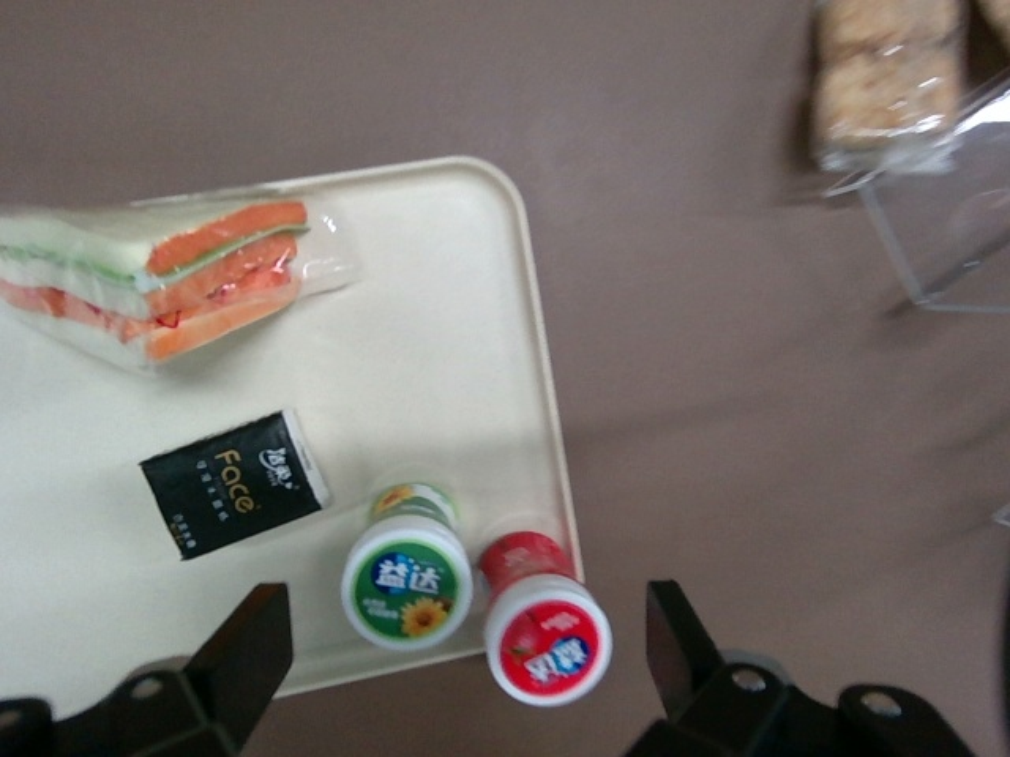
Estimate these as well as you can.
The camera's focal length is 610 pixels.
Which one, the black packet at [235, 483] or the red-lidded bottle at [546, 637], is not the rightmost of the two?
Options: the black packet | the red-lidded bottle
the black packet
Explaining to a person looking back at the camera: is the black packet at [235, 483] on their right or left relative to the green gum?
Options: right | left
right
